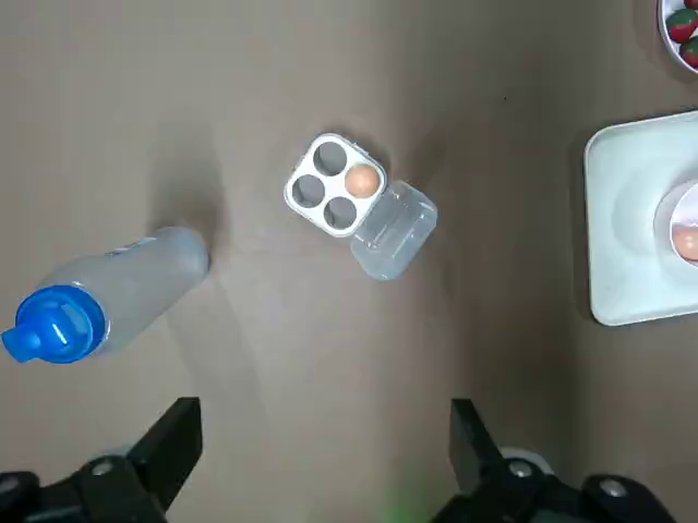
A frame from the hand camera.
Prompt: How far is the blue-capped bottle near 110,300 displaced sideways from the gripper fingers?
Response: 195 mm to the left

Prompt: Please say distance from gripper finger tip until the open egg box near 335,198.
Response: Roughly 392 mm

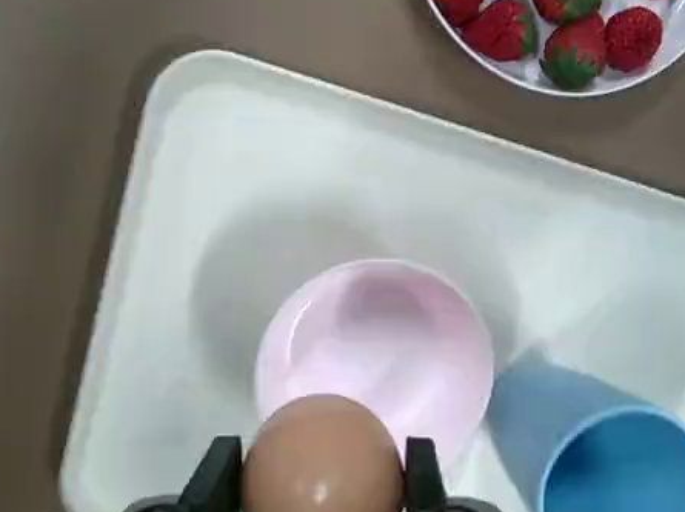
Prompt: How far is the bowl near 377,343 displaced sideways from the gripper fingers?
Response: 16 mm to the right

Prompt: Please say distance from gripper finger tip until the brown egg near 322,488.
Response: Roughly 27 mm

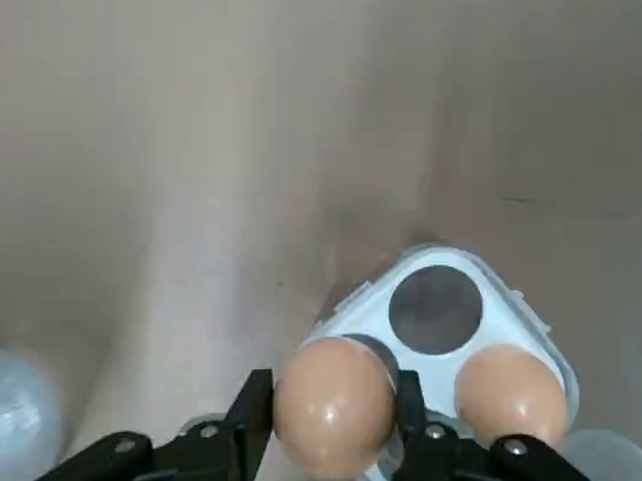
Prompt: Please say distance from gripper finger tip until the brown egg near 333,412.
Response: Roughly 26 mm

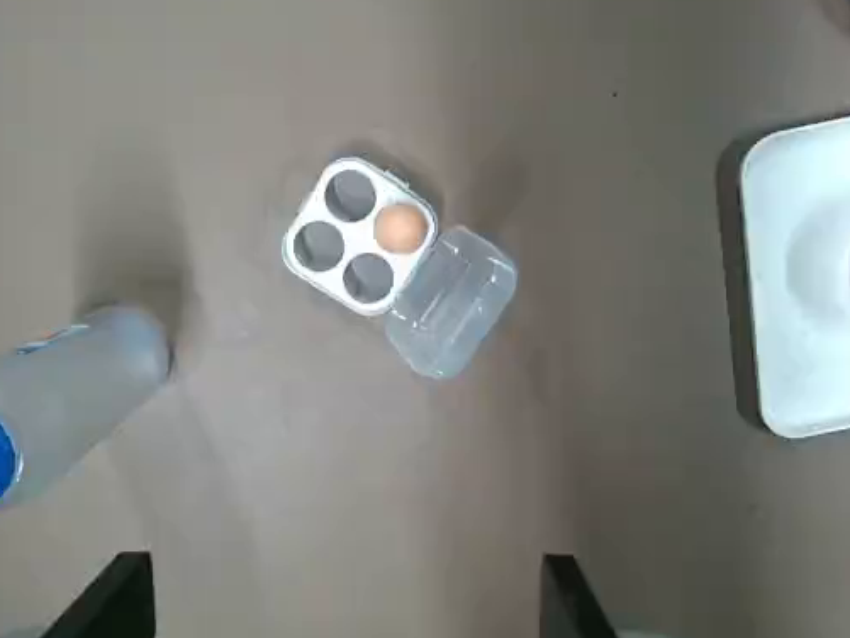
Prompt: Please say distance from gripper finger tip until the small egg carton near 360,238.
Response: Roughly 387 mm

